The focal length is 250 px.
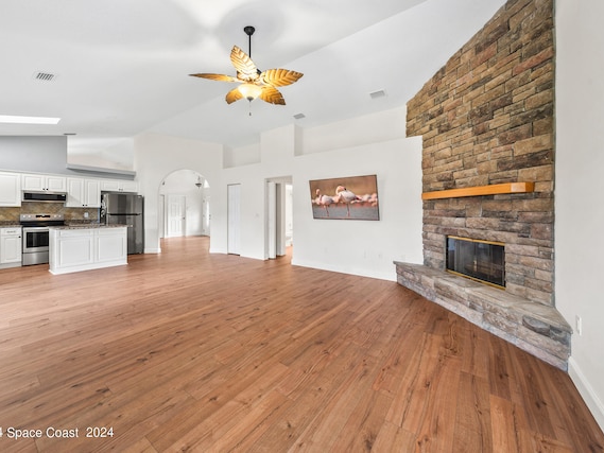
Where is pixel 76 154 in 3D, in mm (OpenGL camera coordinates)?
(-7952, 2558, -8971)

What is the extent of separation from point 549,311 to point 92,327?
4.42m

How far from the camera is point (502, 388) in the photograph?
174cm

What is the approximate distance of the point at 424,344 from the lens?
234cm

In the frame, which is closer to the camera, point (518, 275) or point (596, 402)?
point (596, 402)

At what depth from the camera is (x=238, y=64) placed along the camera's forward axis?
2659mm

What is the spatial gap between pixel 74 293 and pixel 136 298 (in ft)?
3.47

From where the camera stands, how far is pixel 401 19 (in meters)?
2.73

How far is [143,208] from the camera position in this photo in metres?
7.11

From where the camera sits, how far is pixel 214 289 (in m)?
3.99

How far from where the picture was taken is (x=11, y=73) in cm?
304

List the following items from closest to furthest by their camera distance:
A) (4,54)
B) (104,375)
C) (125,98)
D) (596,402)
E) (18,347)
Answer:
(596,402) < (104,375) < (18,347) < (4,54) < (125,98)

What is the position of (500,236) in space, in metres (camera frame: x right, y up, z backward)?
(2.23, -0.10, -2.82)

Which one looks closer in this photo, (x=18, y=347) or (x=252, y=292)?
(x=18, y=347)

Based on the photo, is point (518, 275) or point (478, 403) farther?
point (518, 275)

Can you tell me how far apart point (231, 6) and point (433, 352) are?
3721mm

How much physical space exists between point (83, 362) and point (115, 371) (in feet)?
1.18

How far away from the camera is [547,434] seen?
138 centimetres

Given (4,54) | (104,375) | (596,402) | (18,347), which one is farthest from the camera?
(4,54)

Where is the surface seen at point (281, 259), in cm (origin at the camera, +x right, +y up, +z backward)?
(-53, -87, -669)

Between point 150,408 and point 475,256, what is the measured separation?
3720 millimetres

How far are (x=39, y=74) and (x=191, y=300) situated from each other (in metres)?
3.39

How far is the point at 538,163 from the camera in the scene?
8.07 ft
